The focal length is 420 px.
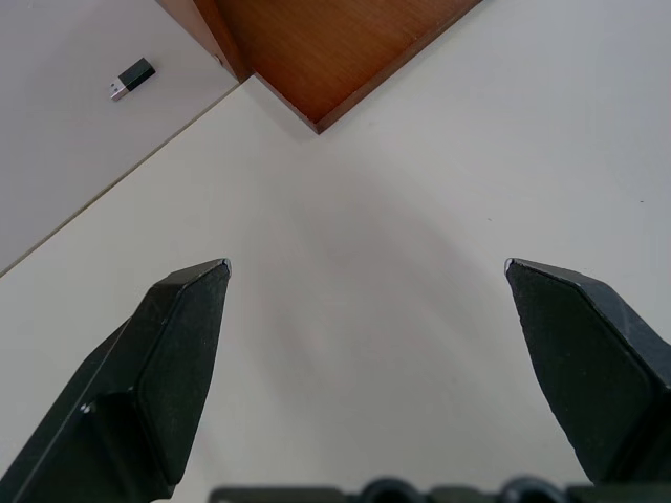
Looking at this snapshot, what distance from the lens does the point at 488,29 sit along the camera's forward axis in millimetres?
230

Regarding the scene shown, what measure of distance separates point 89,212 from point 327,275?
15.8cm

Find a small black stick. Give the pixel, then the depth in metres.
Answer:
(133,79), 0.271 metres

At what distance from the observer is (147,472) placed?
0.218 ft

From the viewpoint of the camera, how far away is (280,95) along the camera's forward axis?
0.236 m

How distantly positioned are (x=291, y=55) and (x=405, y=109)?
3.09 inches

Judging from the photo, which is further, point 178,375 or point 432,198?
point 432,198

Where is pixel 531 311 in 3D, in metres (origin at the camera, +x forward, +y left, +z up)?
(0.094, -0.044, -0.013)

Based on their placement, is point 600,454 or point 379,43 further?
point 379,43

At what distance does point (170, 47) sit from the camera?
0.279 meters

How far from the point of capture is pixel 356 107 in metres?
0.228

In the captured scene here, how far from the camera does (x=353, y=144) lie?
0.724 feet

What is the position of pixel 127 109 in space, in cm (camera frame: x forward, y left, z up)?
(26.9, 13.7, 9.5)

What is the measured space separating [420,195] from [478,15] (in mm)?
122

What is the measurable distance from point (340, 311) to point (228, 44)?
0.161m

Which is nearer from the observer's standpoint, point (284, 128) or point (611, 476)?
point (611, 476)

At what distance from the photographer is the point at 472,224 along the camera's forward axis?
18.6cm

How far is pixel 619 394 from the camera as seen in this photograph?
0.212 feet
